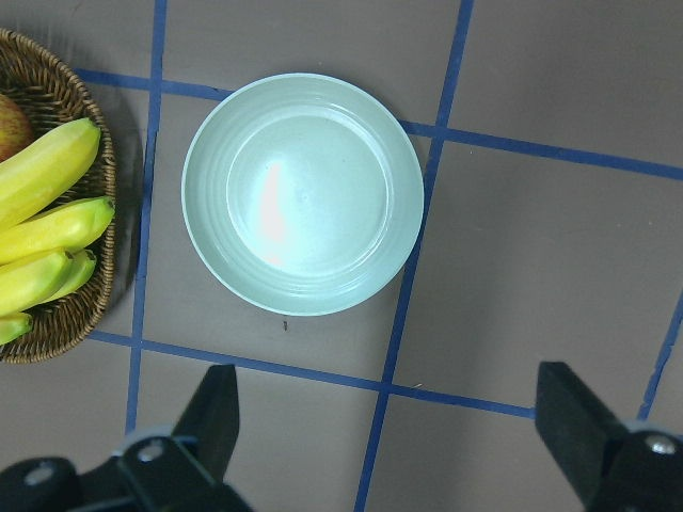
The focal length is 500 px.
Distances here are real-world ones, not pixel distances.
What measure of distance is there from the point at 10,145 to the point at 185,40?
0.512ft

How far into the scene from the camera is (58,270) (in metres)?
0.377

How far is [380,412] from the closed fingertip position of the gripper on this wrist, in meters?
0.335

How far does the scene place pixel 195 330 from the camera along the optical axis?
465 millimetres

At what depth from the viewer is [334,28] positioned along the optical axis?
15.54 inches

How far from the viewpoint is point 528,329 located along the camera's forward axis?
44.6 centimetres

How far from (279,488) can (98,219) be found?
0.312 meters

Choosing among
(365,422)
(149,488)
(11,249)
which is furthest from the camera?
(365,422)

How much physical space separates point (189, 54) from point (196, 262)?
0.176 metres

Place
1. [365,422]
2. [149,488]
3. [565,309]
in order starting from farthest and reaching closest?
[365,422] → [565,309] → [149,488]

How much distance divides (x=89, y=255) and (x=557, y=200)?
390 millimetres

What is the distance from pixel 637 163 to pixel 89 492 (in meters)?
0.439

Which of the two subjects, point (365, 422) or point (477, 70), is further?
point (365, 422)

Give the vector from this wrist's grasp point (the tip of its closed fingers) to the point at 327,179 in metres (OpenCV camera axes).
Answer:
(-0.031, -0.101, 0.259)

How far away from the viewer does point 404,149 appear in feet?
1.287

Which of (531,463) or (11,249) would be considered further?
(531,463)

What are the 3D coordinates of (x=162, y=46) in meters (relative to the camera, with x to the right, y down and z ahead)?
(-0.152, -0.169, 0.405)

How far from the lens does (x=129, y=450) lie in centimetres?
9.8

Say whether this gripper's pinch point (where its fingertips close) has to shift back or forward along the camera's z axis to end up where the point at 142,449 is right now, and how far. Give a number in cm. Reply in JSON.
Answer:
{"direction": "back", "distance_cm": 6.1}

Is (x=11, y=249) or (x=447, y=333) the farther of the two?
(x=447, y=333)

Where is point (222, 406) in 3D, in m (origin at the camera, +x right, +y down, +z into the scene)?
(-0.033, 0.039, 0.129)

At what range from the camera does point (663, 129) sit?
1.311 feet

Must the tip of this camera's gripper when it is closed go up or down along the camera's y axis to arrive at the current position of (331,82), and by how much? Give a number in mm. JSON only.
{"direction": "up", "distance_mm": 170}

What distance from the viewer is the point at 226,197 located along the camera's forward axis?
1.384 feet

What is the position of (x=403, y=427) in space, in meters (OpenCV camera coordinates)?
(0.051, 0.165, 0.477)

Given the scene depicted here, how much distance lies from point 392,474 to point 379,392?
90mm

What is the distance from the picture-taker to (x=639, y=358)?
0.447m
